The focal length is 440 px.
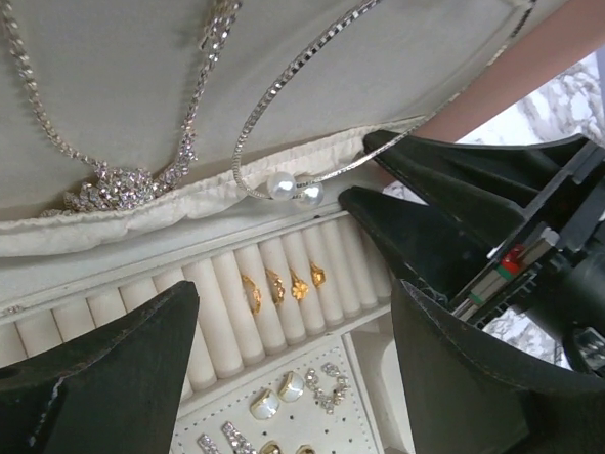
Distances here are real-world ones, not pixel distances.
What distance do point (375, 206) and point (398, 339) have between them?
11.4cm

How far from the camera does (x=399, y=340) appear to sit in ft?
0.435

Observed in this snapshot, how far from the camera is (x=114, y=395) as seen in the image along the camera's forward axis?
0.085 metres

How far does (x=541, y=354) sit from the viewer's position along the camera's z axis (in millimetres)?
467

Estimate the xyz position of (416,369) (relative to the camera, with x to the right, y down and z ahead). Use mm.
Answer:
(29, 36, 111)

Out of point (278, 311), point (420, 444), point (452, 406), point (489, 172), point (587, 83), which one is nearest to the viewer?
point (452, 406)

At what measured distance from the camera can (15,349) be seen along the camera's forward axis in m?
0.169

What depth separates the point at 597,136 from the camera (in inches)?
24.05

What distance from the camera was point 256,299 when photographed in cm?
22.4

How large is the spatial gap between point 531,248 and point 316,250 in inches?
4.26

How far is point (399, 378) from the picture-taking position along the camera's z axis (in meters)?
0.250

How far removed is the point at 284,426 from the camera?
0.217 m

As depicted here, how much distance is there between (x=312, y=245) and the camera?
24.4 centimetres

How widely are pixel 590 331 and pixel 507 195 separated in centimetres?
7.2

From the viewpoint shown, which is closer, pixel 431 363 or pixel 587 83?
pixel 431 363

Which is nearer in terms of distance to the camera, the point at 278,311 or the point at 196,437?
the point at 196,437

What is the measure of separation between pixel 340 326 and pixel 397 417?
60 mm

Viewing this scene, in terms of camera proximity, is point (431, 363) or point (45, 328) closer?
point (431, 363)

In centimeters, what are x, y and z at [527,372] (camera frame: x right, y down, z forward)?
(3.7, 2.4, 7.1)

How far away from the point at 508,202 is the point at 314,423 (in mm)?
144

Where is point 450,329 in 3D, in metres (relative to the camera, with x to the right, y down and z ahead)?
(0.034, 0.023, 0.099)

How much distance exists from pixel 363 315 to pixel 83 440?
0.626ft

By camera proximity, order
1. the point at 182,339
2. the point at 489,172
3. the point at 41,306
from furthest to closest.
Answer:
the point at 489,172
the point at 41,306
the point at 182,339
